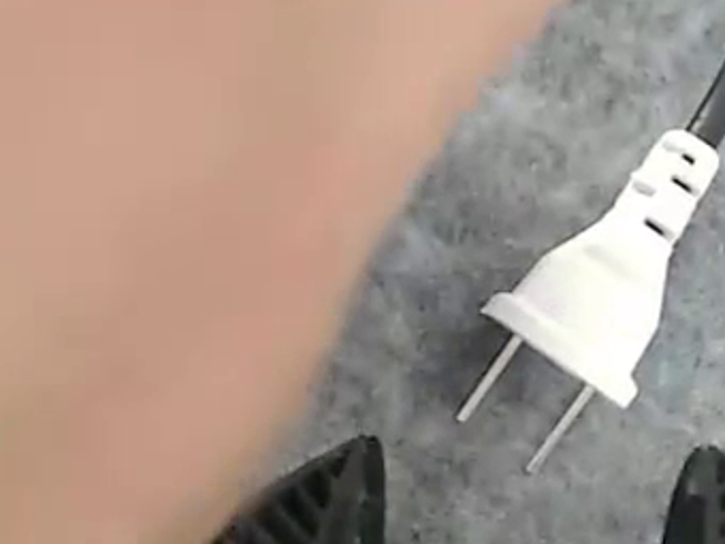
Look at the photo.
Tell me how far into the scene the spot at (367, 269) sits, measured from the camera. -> ~13.7 centimeters.
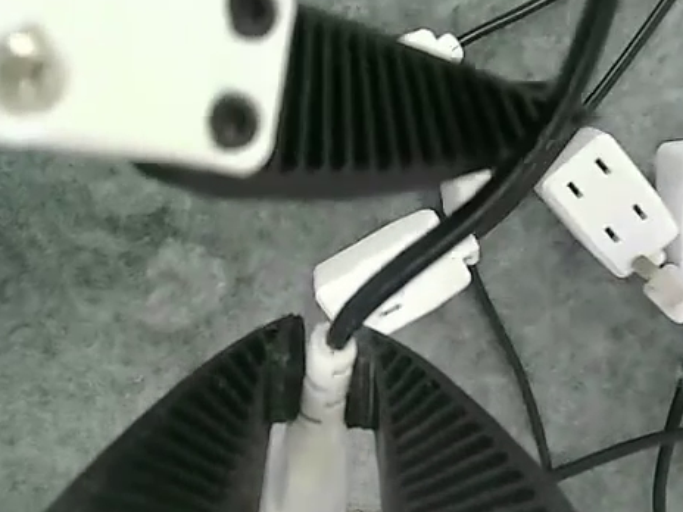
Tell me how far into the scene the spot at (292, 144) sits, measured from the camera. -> ~7.4 centimeters.
